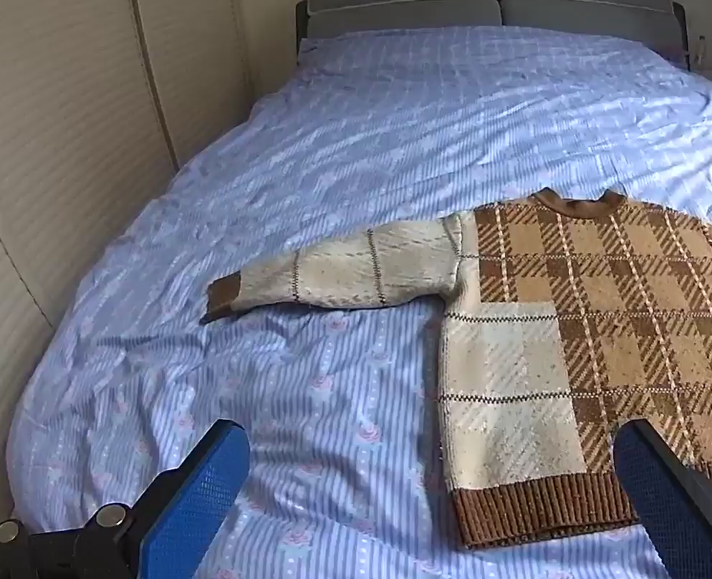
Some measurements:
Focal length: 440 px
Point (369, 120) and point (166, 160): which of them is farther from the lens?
point (166, 160)
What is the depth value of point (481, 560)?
28.7 cm
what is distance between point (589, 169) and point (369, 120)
50.7 cm
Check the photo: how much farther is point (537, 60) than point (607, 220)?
75.0 cm
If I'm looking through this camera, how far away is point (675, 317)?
38.4 cm
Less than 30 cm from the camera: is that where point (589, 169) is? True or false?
false
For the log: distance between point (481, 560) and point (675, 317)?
32.7 cm
